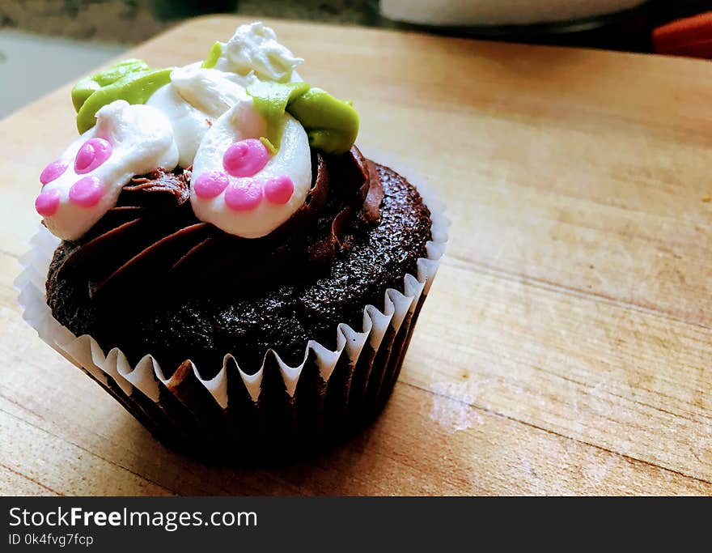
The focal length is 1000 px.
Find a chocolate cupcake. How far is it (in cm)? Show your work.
Position in the image: (228, 253)
Edges: (89, 78), (364, 422)
Apparent span = √((364 - 89)² + (422 - 78)²) = 440 px
Actual span ≈ 7.0 cm
Distance from the camera = focal length × actual span / apparent span = 1000 × 7.0 / 440 = 15.9 cm
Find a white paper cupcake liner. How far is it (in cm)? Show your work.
Position in the image: (238, 389)
Edges: (57, 350), (403, 357)
Apparent span = √((403 - 57)² + (357 - 350)²) = 346 px
Actual span ≈ 5.8 cm
Distance from the camera = focal length × actual span / apparent span = 1000 × 5.8 / 346 = 16.8 cm
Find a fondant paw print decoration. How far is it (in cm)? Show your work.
Position in the image: (103, 166)
Edges: (44, 221), (161, 112)
Apparent span = √((161 - 44)² + (221 - 112)²) = 160 px
Actual span ≈ 2.5 cm
Distance from the camera = focal length × actual span / apparent span = 1000 × 2.5 / 160 = 15.6 cm
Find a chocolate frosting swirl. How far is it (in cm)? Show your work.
Position in the image: (208, 251)
Edges: (60, 268), (378, 205)
Apparent span = √((378 - 60)² + (268 - 205)²) = 324 px
Actual span ≈ 5.1 cm
Distance from the camera = focal length × actual span / apparent span = 1000 × 5.1 / 324 = 15.7 cm
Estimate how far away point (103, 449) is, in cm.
18.0
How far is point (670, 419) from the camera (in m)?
0.181
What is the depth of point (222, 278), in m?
0.157
